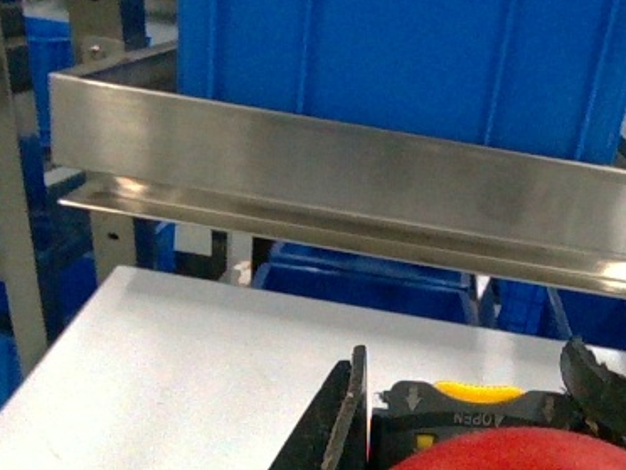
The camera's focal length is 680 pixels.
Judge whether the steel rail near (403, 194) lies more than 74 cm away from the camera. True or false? False
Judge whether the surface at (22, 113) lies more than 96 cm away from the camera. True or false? False
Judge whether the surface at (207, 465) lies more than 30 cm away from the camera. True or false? True
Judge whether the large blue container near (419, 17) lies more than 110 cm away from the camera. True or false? False
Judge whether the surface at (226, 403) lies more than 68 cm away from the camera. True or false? False
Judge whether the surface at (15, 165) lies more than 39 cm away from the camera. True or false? True
